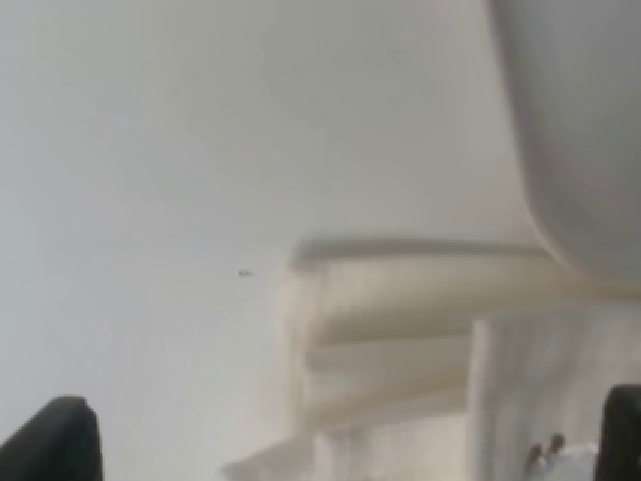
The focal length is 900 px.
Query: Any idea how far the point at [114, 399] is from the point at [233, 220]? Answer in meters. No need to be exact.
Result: 0.05 m
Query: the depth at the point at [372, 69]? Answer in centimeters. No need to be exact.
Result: 20 cm
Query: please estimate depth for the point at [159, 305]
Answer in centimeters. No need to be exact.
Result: 21 cm
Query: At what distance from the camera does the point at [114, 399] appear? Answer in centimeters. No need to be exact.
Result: 22 cm
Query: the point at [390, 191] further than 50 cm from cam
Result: no
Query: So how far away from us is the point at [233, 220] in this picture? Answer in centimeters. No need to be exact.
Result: 21 cm
